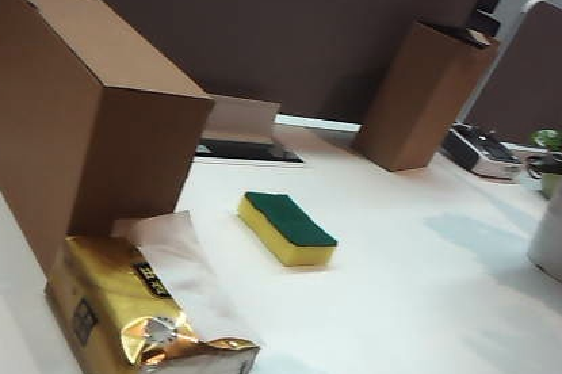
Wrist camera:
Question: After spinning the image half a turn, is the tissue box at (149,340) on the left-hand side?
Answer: no

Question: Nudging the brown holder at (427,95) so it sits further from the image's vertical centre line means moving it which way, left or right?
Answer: right

